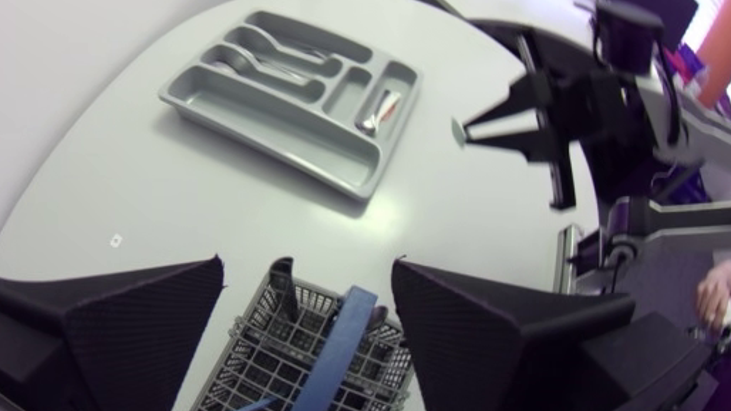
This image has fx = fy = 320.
Q: Say the depth of point column 164, row 46. [cm]
A: 52.3
Q: Need depth of point column 424, row 59 from the camera. [cm]
A: 61.0
Q: Tell me how far into the scene point column 333, row 161 sits, measured from the camera. [cm]
A: 46.1
Q: Point column 559, row 88 vs point column 465, row 9: is the first one farther from the camera? Reply YES or NO.
A: NO
Q: Between point column 333, row 161 and point column 171, row 2, how far is it? [cm]
A: 56.1
Q: Compare the depth of point column 159, row 152 and point column 171, row 2; which is closer to the camera?
A: point column 159, row 152
Q: If you measured straight from point column 559, row 88 to point column 424, row 59 with a ruler, what would you get? [cm]
A: 43.9
